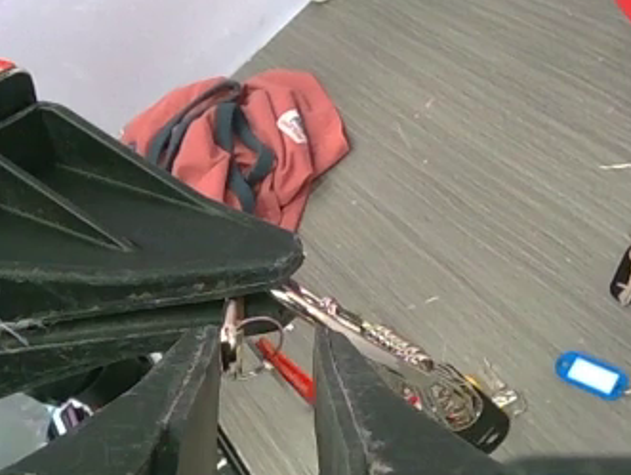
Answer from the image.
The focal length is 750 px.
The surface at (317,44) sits 82 cm from the camera.
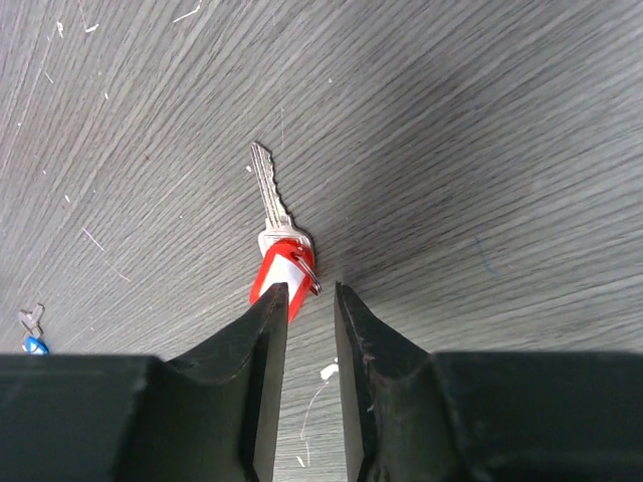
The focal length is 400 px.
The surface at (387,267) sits 14 cm from the camera.
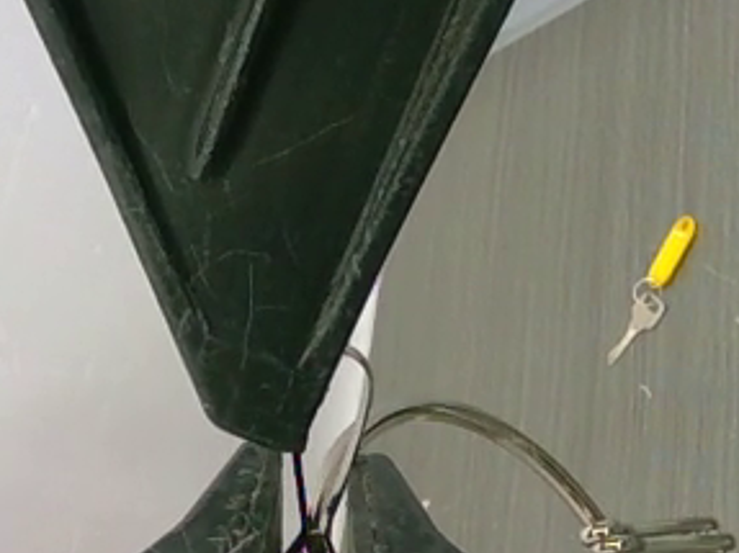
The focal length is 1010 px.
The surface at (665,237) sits 65 cm from the camera.
